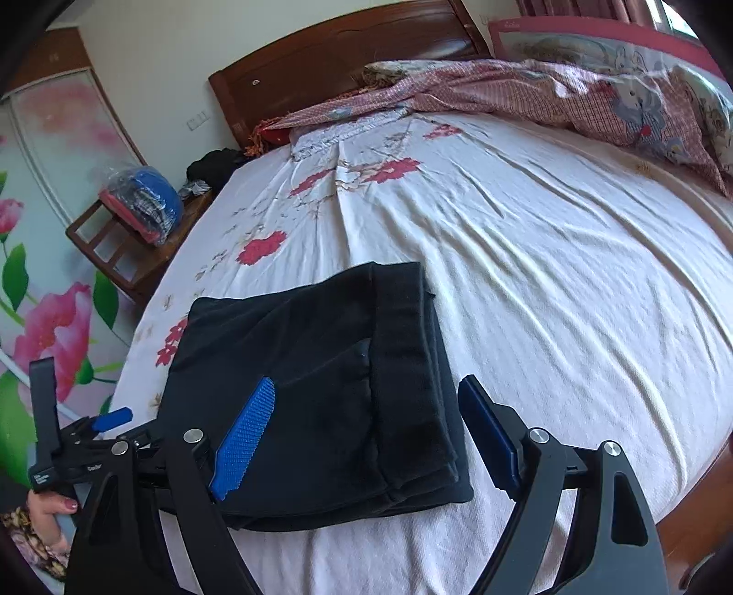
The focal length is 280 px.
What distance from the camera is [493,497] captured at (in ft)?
0.457

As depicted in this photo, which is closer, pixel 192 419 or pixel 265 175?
pixel 192 419

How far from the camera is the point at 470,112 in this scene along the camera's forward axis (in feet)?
2.059

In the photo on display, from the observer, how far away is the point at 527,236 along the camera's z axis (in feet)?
0.883

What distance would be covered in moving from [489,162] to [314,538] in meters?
0.545

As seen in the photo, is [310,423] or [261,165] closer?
[310,423]

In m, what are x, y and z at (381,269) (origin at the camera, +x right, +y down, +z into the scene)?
(0.011, -0.027, 0.204)

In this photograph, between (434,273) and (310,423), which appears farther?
(434,273)

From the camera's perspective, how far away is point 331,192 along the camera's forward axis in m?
0.519

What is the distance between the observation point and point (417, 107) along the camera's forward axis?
77.2 centimetres

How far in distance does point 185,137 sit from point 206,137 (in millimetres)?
176

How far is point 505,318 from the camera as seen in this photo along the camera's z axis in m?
0.221

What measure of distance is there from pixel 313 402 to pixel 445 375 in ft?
0.315

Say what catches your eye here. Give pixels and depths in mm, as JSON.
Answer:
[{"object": "flowered bed sheet", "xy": [549, 284], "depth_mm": 223}]

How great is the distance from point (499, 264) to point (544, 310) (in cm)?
7.0

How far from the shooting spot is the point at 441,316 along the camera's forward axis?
0.245 meters

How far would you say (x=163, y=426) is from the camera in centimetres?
20.7

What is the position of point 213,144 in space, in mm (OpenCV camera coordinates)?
(-1064, -1124, 1511)
